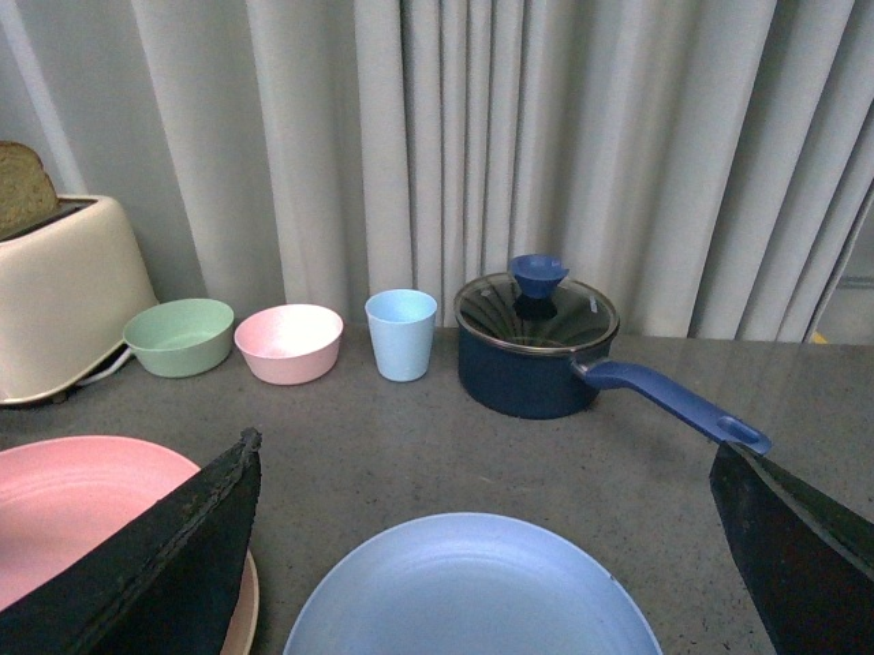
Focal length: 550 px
What's the lateral misalignment of the pink plate at (x=68, y=505) relative to the jaws? Round it. Reply in plain English.
Measured sideways from the fingers, the position of the pink plate at (x=68, y=505) is 29 cm to the left.

Estimate the vertical offset, in the tool frame, from the end-effector axis to the pink plate at (x=68, y=505). Round it. Reply in plain English.
The end-effector-frame vertical offset from the gripper line to the pink plate at (x=68, y=505) comes out to 25 cm down.

If the hand keeps moving straight where it points, how far until the fingertips are level with the pink plate at (x=68, y=505)? Round it. Reply in plain English.
Along where the gripper points, the separation between its tips and the pink plate at (x=68, y=505) is 21 cm.

